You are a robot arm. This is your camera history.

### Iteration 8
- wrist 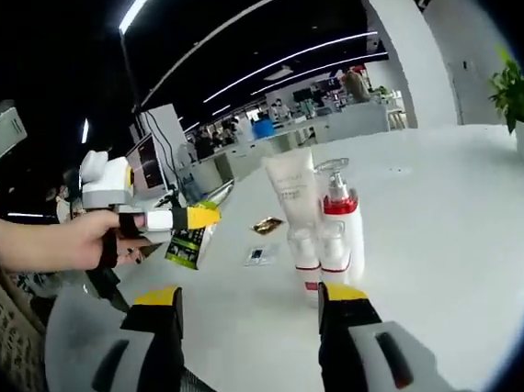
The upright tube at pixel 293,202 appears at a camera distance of 22 centimetres.
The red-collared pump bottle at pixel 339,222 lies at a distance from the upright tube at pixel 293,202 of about 6 centimetres.

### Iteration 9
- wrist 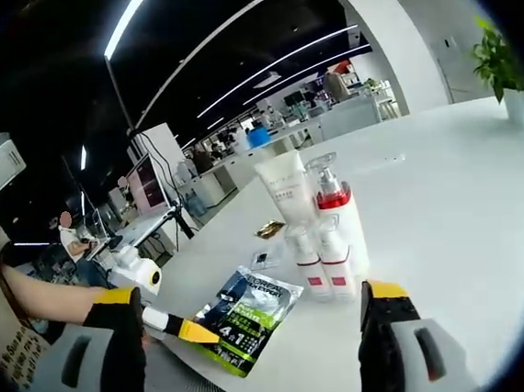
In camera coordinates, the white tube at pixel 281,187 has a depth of 22 centimetres.
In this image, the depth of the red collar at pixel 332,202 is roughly 19 centimetres.
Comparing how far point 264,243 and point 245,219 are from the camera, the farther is point 245,219.

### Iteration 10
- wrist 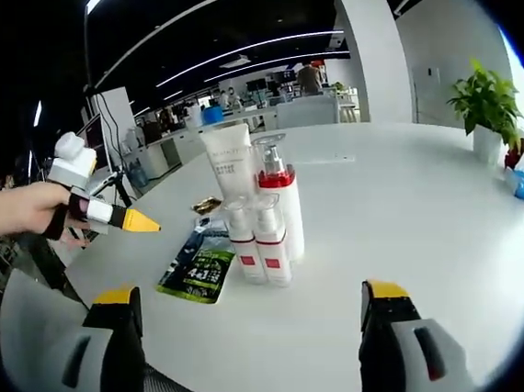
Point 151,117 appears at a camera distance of 436 centimetres.
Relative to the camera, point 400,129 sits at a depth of 72 centimetres.

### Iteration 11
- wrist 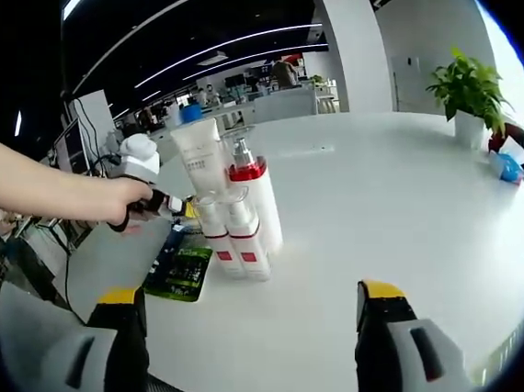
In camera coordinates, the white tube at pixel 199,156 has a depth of 20 centimetres.
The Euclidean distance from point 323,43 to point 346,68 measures 346 centimetres.

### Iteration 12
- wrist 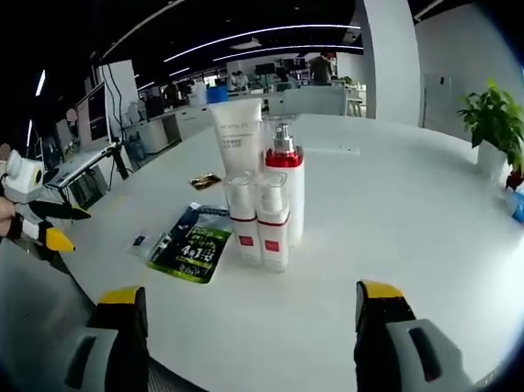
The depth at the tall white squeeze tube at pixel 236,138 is 20 centimetres.
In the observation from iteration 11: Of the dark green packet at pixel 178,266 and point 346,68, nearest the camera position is the dark green packet at pixel 178,266.

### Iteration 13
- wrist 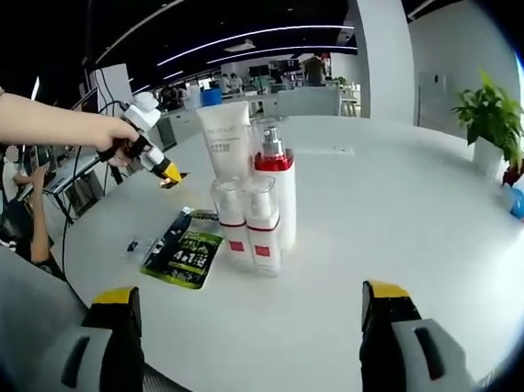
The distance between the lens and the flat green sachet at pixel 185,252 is 26 centimetres.
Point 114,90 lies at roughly 288 centimetres from the camera.
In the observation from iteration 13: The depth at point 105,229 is 33 centimetres.
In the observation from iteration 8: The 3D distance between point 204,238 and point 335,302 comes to 18 centimetres.
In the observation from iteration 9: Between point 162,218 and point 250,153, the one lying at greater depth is point 250,153.
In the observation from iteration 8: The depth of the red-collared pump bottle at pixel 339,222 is 17 centimetres.
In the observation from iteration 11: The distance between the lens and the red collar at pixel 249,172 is 20 centimetres.
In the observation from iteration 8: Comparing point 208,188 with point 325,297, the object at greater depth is point 208,188.
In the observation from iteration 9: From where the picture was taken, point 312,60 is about 442 centimetres away.
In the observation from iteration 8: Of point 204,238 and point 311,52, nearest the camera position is point 204,238.
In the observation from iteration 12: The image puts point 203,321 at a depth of 17 centimetres.
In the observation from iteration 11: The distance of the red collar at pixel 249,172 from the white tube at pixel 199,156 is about 6 centimetres.
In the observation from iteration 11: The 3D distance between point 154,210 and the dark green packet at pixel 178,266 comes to 10 centimetres.
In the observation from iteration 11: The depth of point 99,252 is 34 centimetres.
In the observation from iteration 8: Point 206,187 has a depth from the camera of 377 centimetres.
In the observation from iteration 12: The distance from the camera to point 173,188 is 44 centimetres.
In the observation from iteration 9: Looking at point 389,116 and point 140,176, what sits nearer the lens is point 140,176.
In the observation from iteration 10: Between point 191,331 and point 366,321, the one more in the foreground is point 366,321.
